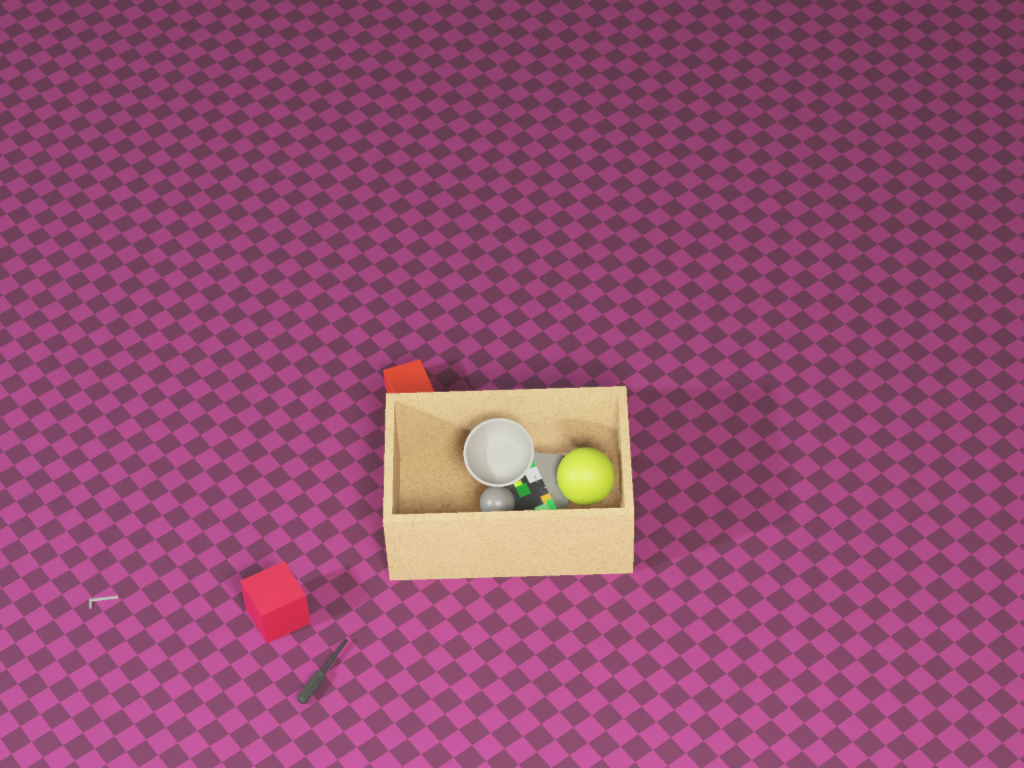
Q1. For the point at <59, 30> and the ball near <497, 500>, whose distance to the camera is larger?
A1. the point at <59, 30>

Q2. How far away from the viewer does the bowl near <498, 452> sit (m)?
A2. 2.90 m

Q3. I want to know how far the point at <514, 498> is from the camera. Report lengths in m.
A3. 2.90 m

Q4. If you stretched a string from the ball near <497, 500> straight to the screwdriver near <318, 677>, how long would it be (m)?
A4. 0.30 m

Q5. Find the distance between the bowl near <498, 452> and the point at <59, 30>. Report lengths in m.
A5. 1.14 m

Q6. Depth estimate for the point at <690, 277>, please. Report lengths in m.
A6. 3.21 m

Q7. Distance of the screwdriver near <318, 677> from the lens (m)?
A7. 2.79 m

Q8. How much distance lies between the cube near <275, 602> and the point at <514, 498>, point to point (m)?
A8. 0.32 m

